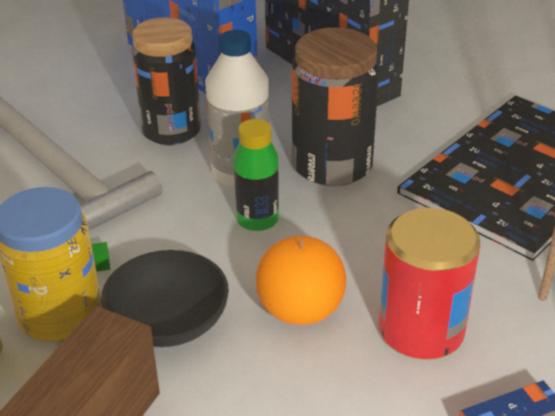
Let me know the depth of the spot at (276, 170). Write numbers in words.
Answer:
Eight hundred sixty-seven millimetres.
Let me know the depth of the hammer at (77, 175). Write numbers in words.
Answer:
Nine hundred thirty-one millimetres.
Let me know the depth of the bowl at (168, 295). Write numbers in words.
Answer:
Eight hundred twenty-four millimetres.
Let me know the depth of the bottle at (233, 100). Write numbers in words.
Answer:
Eight hundred eighty-six millimetres.
